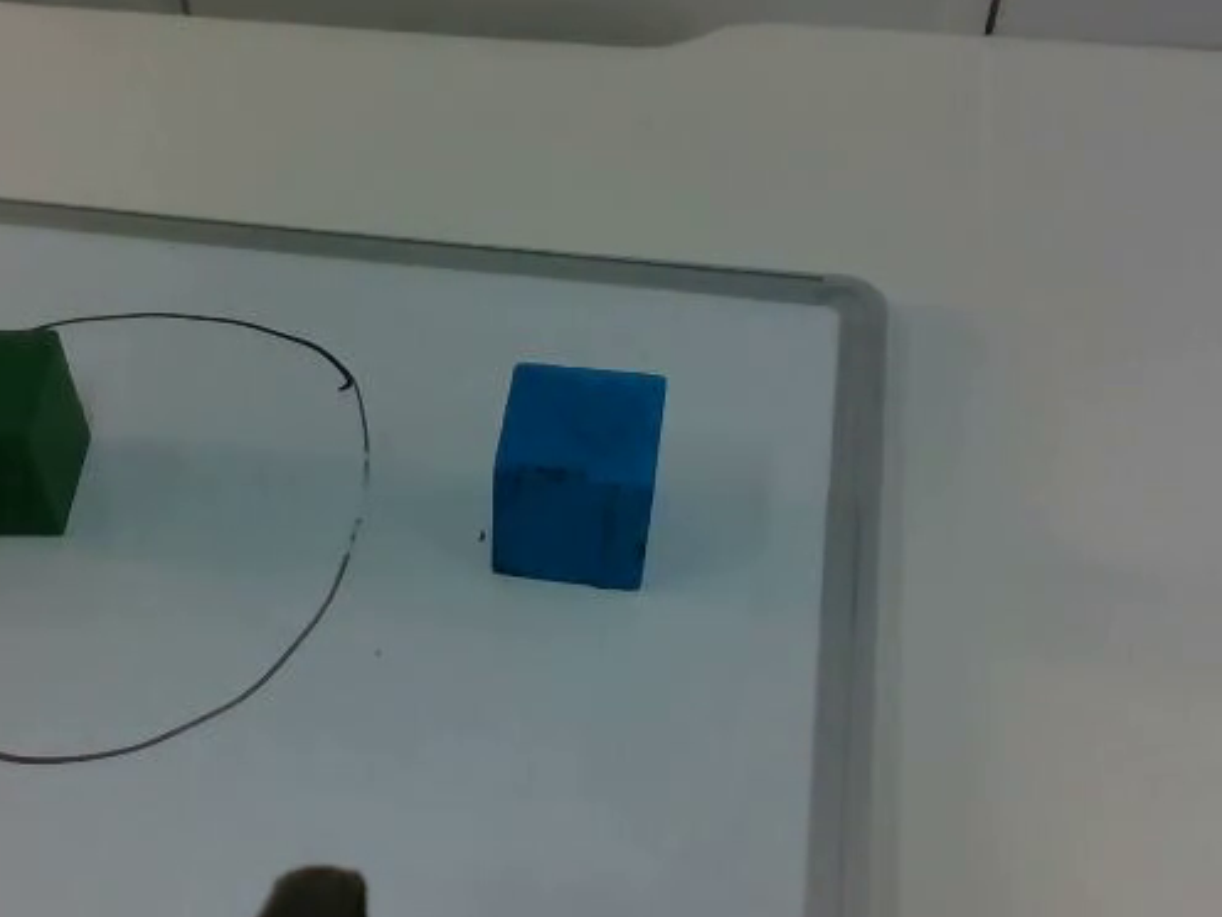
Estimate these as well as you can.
Prompt: Along its longest axis, how long is the blue cube @ (577, 474), in centimetres? No need to be exact. Spell it out.
Response: seven centimetres

Prompt: is the blue cube @ (577, 474) thinner than 7 centimetres across
Response: yep

